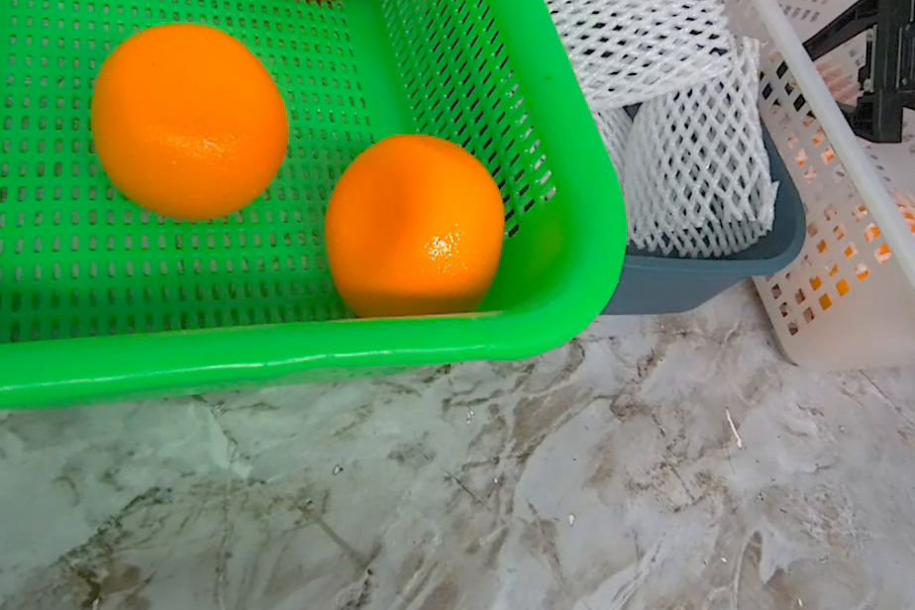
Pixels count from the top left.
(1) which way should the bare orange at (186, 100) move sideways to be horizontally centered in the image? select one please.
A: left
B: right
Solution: B
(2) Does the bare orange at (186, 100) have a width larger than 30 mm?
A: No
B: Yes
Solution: B
